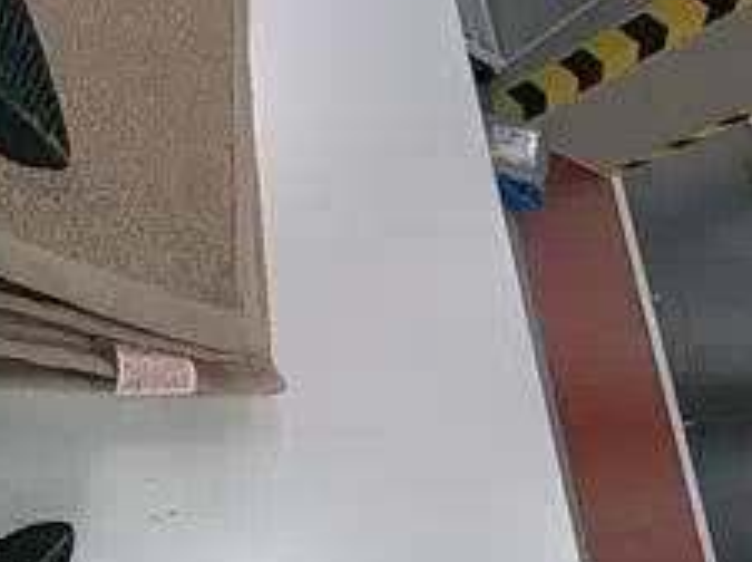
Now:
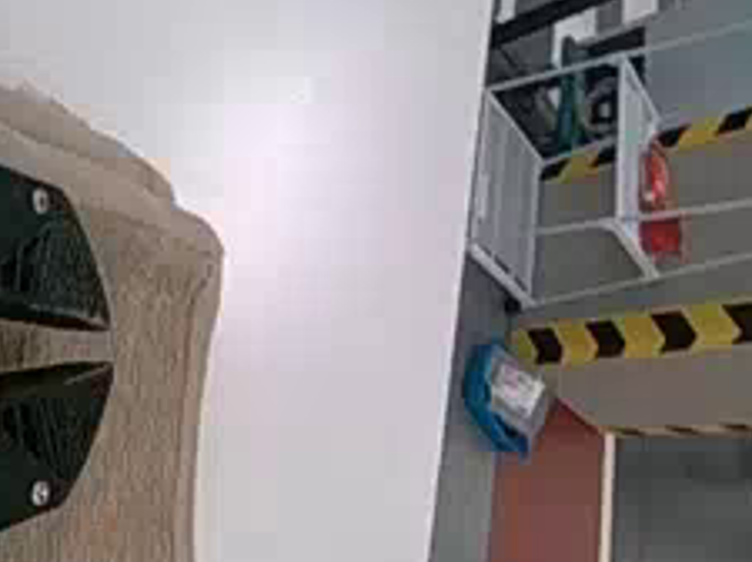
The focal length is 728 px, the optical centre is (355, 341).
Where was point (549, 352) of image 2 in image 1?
[534, 105]
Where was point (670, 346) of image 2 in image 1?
[645, 51]
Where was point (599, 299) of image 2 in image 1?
[566, 32]
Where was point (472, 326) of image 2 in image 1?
hidden
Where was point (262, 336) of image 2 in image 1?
out of view
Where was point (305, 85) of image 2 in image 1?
out of view
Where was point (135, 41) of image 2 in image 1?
out of view
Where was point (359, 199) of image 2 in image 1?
out of view
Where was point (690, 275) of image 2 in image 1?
out of view
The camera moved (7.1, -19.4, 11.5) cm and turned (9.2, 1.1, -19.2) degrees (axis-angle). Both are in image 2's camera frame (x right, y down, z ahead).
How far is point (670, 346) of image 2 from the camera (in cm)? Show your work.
Match in image 1: (645, 51)
Lens distortion: small
Corrected for the turn = (645, 51) rotated by (-9.2, -1.1, 19.2) degrees = (675, 281)
Parallax in y = 281 - 346 = -65 px
Pixels from centre = 281 - 341 = -60 px
Depth = (focal length × move down - pixels from centre × move ahead) / parallax = (728 × (-19.4) - (-60) × 11.5) / (-65) = (-14123.2 - (-690)) / (-65) = -13433.2 / (-65) = 206.7 cm
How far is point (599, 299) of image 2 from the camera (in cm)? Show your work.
Match in image 1: (566, 32)
Lens distortion: small
Corrected for the turn = (566, 32) rotated by (-9.2, -1.1, 19.2) degrees = (609, 240)
Parallax in y = 240 - 299 = -59 px
Pixels from centre = 240 - 341 = -101 px
Depth = (focal length × move down - pixels from centre × move ahead) / parallax = (728 × (-19.4) - (-101) × 11.5) / (-59) = (-14123.2 - (-1161.5)) / (-59) = -12961.7 / (-59) = 219.7 cm
